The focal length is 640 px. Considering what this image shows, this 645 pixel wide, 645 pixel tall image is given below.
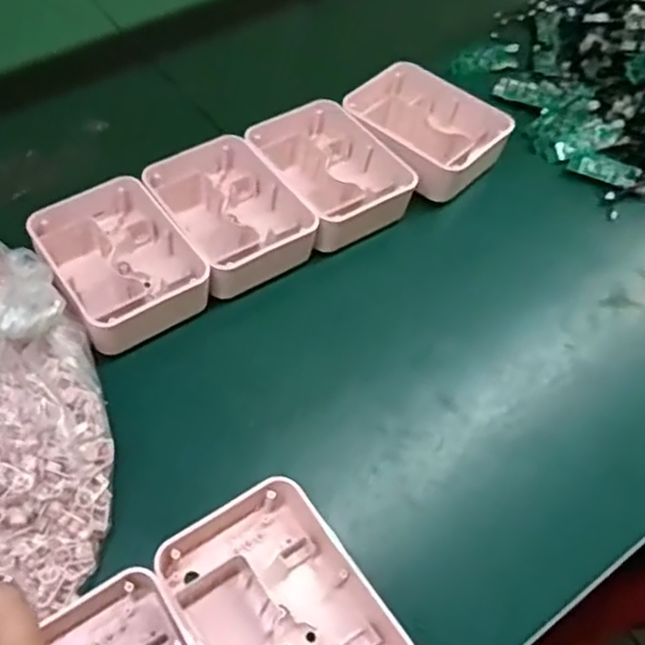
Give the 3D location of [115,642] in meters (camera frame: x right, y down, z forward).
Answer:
(-0.121, 0.184, 0.347)

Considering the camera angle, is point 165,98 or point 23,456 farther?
point 165,98

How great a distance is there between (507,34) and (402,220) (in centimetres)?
30.4

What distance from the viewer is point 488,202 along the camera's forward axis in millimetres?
612

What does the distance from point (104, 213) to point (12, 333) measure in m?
0.16

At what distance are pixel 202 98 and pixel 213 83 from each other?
0.074 feet

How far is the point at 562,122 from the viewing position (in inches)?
25.77

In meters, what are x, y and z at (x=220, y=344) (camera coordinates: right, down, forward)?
(-0.087, 0.018, 0.504)

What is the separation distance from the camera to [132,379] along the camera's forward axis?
1.510 feet

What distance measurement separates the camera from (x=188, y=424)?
1.652ft

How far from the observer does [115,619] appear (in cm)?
35.2

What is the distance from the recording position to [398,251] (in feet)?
1.94

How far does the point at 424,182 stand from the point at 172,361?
26.6cm

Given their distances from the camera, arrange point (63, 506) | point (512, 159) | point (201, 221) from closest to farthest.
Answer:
1. point (63, 506)
2. point (201, 221)
3. point (512, 159)

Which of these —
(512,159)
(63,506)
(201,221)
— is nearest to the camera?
(63,506)

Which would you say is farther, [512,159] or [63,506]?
[512,159]

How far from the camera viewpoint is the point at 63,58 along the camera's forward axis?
0.61 m

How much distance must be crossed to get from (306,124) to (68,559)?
42.0 centimetres

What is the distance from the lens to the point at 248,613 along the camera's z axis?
37.5cm

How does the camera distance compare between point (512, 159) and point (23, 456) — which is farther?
point (512, 159)

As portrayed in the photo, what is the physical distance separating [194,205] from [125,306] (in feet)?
0.45

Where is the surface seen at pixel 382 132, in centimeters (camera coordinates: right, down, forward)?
(4.4, -16.4, 57.2)

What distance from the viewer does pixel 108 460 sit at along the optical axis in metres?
0.39
